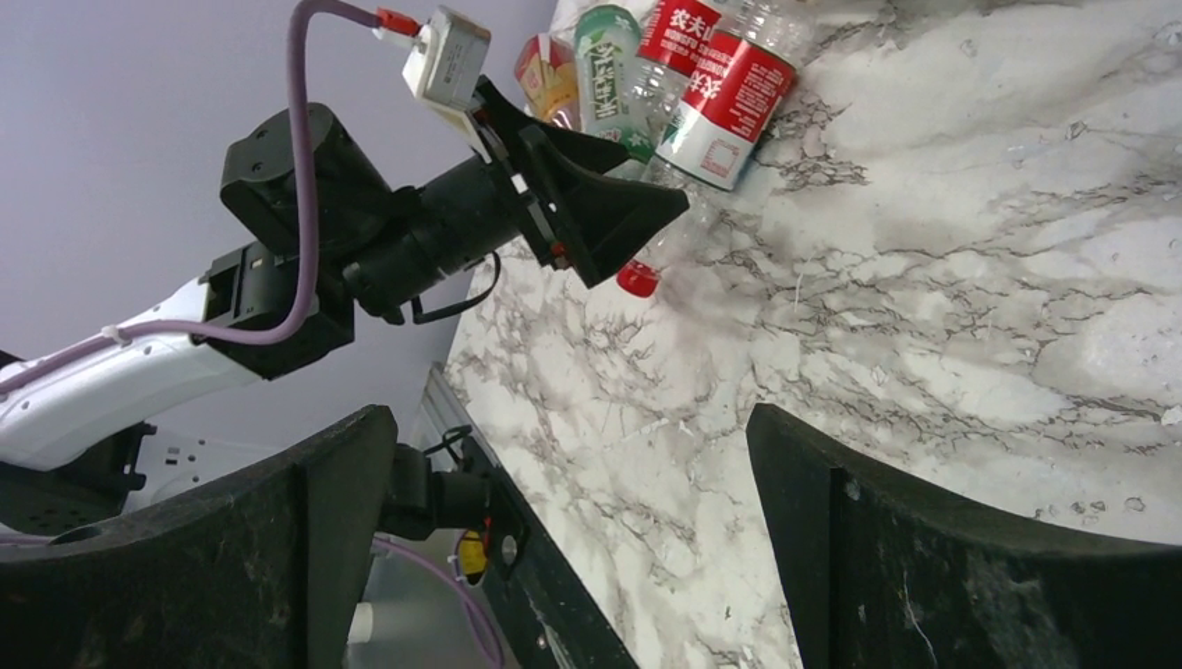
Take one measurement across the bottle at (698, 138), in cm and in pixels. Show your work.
Real size ≈ 5.9 cm
Edge pixels: (670, 122), (744, 164)
Size in the image = sqrt((744 - 670)^2 + (164 - 122)^2) = 85 px
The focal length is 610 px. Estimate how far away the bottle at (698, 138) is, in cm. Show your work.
Distance from the camera = focal length * real size / size in the image = 610 * 5.9 / 85 = 42.3 cm
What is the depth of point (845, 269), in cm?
36.3
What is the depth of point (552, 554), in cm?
57.0
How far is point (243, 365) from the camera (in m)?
0.372
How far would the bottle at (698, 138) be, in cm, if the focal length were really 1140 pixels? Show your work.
Distance from the camera = focal length * real size / size in the image = 1140 * 5.9 / 85 = 79.1 cm
